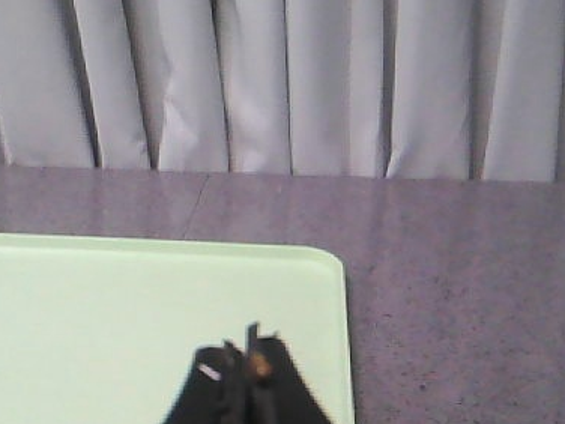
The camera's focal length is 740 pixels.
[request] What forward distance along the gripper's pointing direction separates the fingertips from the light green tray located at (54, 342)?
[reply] 0.342 meters
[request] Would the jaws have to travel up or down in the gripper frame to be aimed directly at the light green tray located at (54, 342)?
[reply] down
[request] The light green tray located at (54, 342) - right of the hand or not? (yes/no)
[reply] no
